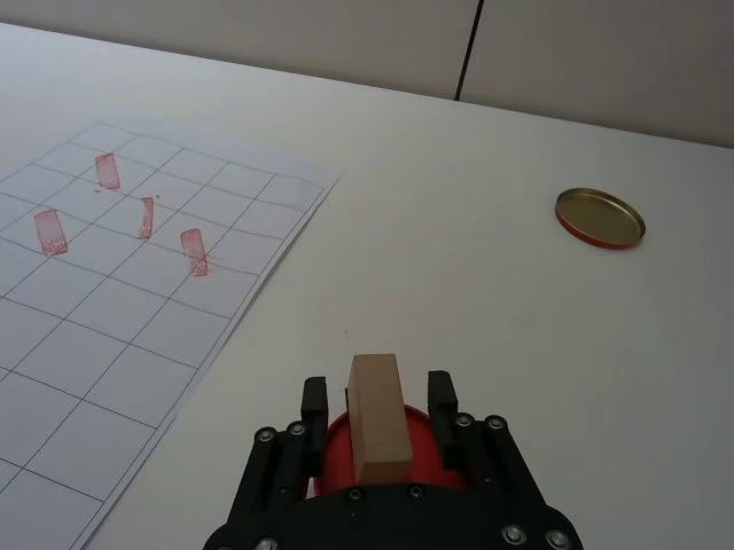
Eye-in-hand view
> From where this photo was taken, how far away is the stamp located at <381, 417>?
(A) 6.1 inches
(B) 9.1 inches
A
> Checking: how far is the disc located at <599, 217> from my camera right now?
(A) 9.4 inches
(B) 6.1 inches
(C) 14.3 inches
C
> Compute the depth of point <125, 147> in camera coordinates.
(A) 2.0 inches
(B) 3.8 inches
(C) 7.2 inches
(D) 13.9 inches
D
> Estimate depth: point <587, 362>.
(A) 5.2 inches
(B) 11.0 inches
B
